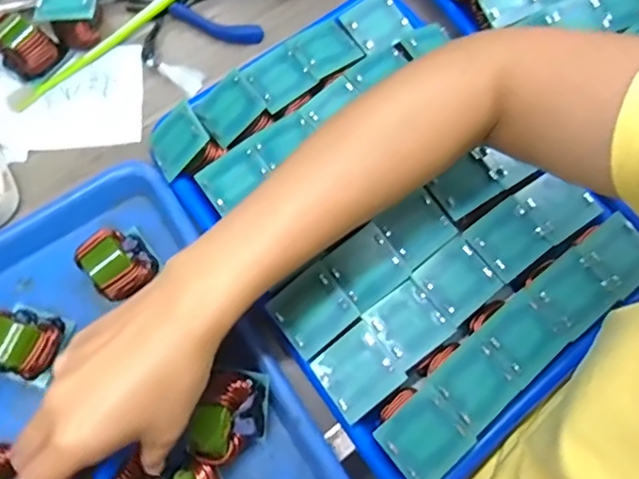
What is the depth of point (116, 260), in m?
0.361
